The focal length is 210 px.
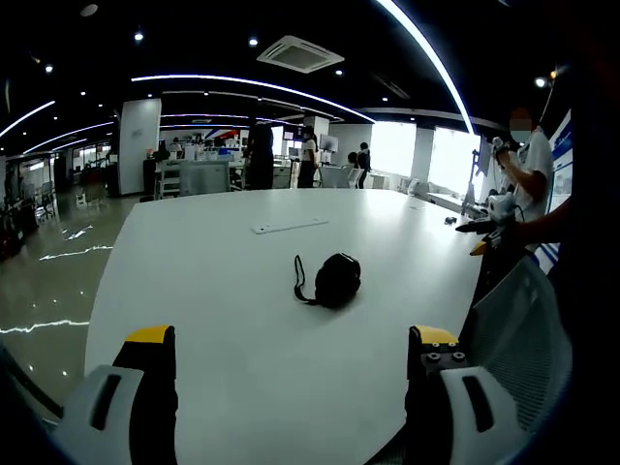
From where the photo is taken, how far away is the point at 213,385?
18.4cm

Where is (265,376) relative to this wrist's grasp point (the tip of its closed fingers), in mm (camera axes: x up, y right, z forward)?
(-116, -46, 96)

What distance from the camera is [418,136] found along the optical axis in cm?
476.5

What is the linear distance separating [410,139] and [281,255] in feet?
20.899

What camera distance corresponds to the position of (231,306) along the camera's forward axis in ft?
1.051

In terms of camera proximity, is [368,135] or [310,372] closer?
[310,372]

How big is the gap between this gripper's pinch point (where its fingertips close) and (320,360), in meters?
0.169

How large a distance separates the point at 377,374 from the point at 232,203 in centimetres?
87.3

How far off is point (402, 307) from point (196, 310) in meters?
0.381

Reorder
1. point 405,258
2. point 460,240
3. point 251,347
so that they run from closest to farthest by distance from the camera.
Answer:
point 251,347 < point 405,258 < point 460,240

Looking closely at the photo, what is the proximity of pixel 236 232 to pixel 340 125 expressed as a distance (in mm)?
7703

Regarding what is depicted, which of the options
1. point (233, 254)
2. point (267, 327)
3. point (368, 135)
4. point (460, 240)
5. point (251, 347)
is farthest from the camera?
point (368, 135)

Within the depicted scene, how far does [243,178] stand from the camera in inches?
131.14

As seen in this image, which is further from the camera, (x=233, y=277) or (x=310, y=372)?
(x=233, y=277)

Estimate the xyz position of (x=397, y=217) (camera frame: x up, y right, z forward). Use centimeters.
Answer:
(10.7, 52.4, 101.1)

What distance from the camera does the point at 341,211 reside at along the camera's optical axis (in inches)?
37.69

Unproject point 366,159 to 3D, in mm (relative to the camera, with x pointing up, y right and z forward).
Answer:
(1807, 1541, 4337)

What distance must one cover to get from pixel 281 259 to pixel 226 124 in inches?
267.80

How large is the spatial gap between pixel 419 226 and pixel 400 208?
369 millimetres

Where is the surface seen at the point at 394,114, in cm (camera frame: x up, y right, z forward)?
(388.9, 300.3, 514.8)

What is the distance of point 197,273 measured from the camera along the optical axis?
387mm

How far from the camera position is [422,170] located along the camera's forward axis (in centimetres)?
489.4

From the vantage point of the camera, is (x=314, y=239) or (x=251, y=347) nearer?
(x=251, y=347)

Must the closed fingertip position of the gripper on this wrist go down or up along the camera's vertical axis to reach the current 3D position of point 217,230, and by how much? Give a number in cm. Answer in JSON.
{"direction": "up", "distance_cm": 8.1}

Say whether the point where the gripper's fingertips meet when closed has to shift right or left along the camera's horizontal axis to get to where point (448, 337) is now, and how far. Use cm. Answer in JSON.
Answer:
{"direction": "right", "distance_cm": 7.7}

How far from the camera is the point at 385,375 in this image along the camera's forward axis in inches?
8.53

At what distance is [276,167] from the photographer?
351.9 cm
